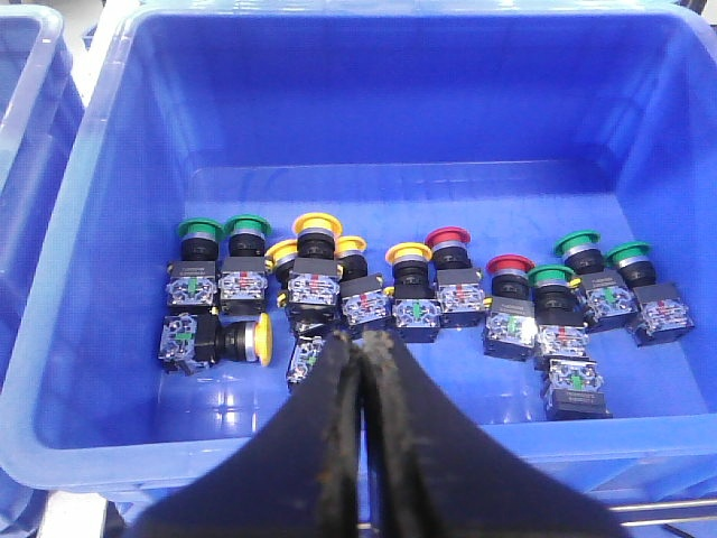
The nearer to the camera, of pixel <502, 361> and pixel <241, 158>, is pixel <502, 361>.
The scene depth at pixel <552, 237> is 49.0 cm.
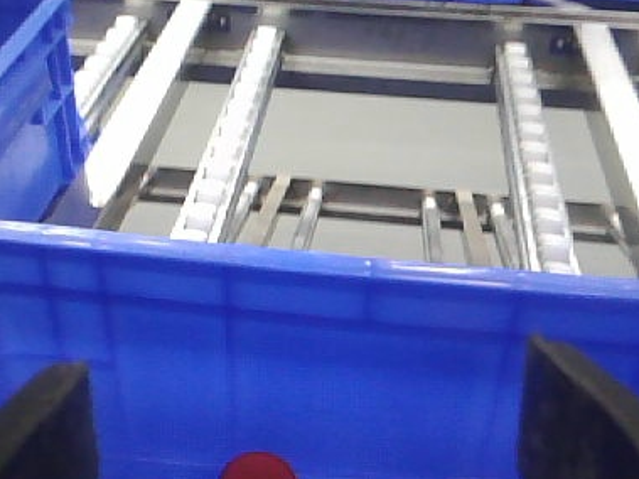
The nearer to the camera, of pixel <9, 414> and pixel <268, 446>, is pixel <9, 414>.
The scene depth at pixel <95, 161> is 71.6 cm.
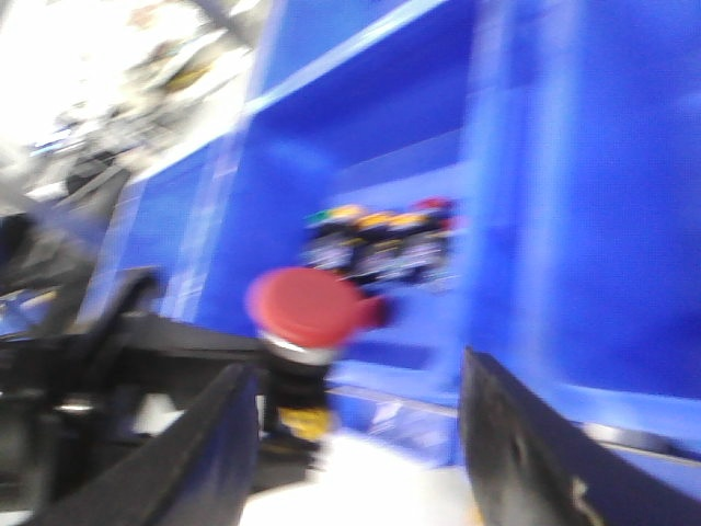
The nearer to the camera, of pixel <565, 296> and pixel <510, 464>, is pixel <510, 464>.
The scene depth at pixel <287, 124> is 67.7 cm.
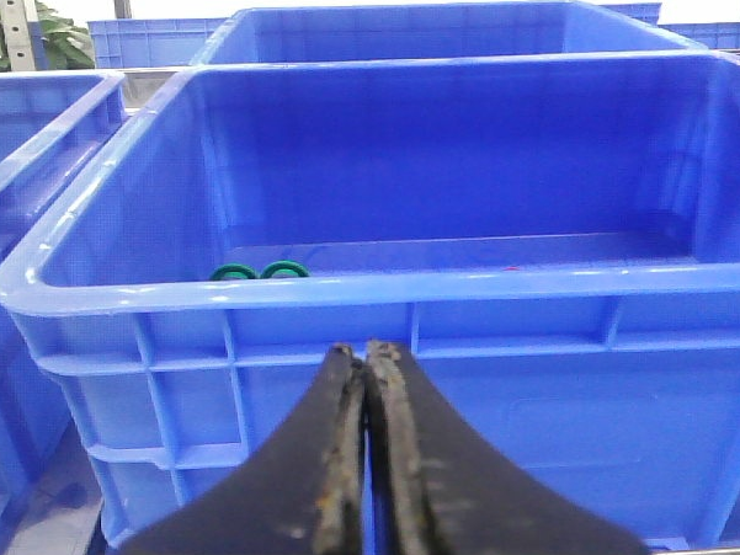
The nearer to the camera, of pixel <43, 462> and pixel <473, 55>, is pixel <43, 462>.
The scene depth at pixel <80, 121> is 36.1 cm.
